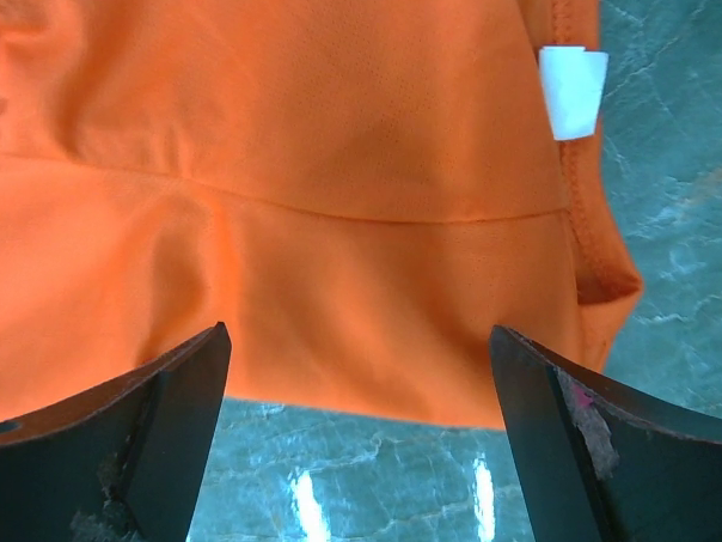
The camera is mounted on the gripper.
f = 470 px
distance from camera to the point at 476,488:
19.2 cm.
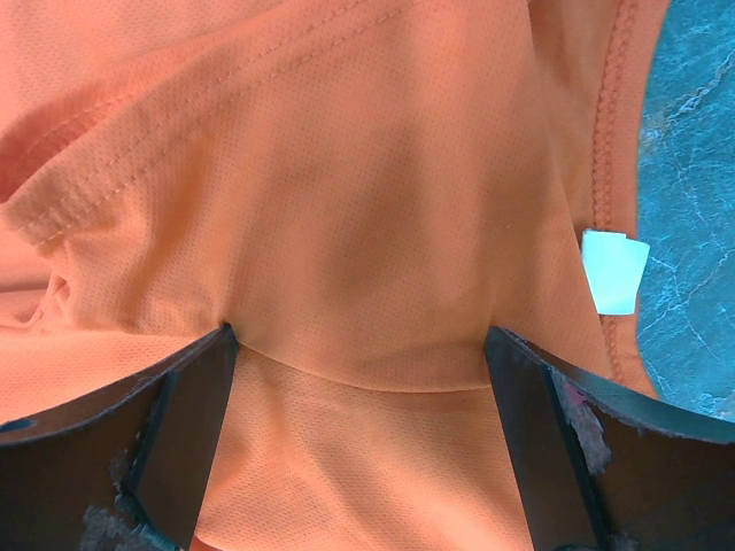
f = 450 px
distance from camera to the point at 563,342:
14.1 cm.
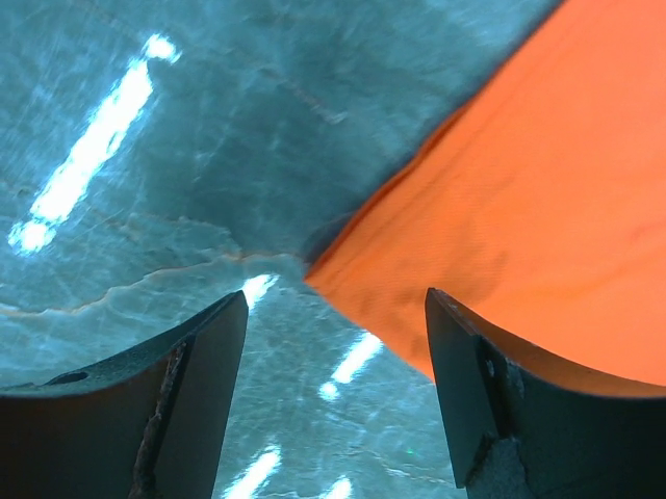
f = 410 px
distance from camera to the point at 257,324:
17.5 cm.
